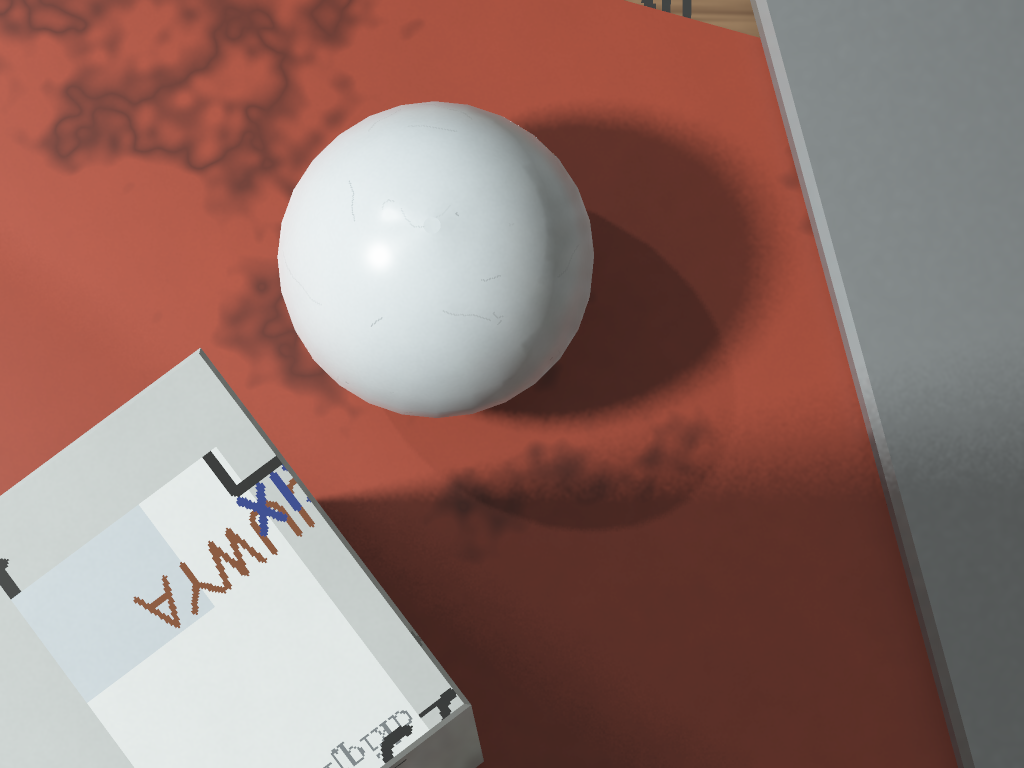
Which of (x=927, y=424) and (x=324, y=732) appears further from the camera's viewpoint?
(x=927, y=424)

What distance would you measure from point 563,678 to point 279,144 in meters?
0.14

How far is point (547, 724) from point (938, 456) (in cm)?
10.3

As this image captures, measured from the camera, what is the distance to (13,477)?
2.232 feet

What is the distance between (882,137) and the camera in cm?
68.0

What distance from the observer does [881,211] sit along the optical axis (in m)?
0.68

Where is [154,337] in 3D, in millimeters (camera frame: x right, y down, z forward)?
(-79, -10, 685)

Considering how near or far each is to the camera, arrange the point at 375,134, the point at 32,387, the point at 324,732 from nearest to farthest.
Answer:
the point at 324,732, the point at 375,134, the point at 32,387

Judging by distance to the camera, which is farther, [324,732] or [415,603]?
[415,603]

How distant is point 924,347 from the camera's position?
2.206ft

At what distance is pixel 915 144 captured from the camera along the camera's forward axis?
68.0 centimetres

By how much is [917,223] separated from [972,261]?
15mm

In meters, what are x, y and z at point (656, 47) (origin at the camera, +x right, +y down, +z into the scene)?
(0.033, -0.076, 0.696)

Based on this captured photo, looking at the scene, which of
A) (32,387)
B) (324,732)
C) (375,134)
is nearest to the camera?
(324,732)

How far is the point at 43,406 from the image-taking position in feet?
2.24

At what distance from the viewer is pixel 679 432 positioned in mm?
682

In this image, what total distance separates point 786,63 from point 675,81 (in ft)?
0.09

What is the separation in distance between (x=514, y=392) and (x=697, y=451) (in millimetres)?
54

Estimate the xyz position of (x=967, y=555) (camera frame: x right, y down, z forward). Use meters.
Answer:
(0.098, 0.037, 0.665)

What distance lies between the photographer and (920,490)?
0.67 meters

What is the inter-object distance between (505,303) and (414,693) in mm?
160

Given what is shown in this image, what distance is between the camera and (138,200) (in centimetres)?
69.1
